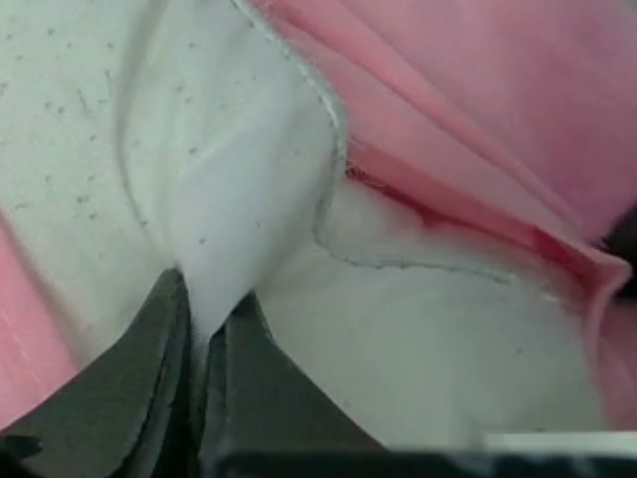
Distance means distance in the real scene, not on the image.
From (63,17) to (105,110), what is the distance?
0.021 meters

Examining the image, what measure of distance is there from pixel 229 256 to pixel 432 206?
0.124m

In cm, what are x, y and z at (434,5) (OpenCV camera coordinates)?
(4.0, -8.0, 28.5)

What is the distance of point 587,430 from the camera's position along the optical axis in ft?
0.773

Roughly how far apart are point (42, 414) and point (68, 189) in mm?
81

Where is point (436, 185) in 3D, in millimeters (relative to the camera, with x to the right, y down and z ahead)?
(35, -16, 247)

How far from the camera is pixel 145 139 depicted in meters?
0.151

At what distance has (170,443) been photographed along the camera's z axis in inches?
3.05

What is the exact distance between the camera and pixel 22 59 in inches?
6.25

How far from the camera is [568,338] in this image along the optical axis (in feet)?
0.794

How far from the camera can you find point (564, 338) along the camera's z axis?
0.242 metres

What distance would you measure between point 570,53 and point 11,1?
0.643 ft

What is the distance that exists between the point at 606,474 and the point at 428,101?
242mm

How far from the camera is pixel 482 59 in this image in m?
0.284

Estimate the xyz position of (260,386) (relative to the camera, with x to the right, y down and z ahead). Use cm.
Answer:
(-0.6, 1.6, 9.4)

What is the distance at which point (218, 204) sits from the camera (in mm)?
138

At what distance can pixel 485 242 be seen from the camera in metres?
0.248
